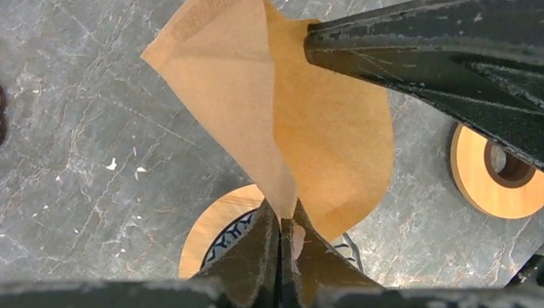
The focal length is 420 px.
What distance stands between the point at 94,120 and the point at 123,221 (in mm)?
93

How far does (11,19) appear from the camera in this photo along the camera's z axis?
1.229 ft

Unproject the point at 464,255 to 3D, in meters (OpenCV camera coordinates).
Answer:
(0.197, 0.104, 0.422)

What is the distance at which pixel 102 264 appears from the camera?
371 mm

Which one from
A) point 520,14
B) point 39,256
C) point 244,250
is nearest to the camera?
point 520,14

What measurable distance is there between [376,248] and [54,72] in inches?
13.30

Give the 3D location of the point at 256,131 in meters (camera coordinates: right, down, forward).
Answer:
(-0.004, -0.006, 0.107)

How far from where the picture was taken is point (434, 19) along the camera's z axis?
70 millimetres

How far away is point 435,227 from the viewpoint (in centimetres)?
42.0

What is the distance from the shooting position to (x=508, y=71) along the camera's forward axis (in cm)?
6.9

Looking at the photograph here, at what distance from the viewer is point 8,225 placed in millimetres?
362

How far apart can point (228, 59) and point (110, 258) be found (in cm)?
31.8

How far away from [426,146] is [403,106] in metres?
0.047

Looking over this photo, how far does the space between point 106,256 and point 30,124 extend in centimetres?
13.3

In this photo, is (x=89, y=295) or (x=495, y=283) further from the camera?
(x=495, y=283)

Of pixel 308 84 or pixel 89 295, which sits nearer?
pixel 89 295

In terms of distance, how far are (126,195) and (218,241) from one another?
0.560ft

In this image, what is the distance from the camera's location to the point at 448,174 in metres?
0.426

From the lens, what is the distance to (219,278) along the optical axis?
7.9 cm

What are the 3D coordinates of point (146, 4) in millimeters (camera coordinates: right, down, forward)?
(-116, -139, 393)

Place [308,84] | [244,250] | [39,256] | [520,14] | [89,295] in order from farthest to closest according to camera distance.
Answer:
1. [39,256]
2. [308,84]
3. [244,250]
4. [520,14]
5. [89,295]

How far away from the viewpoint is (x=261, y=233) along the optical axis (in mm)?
106

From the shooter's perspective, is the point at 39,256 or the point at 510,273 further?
the point at 510,273
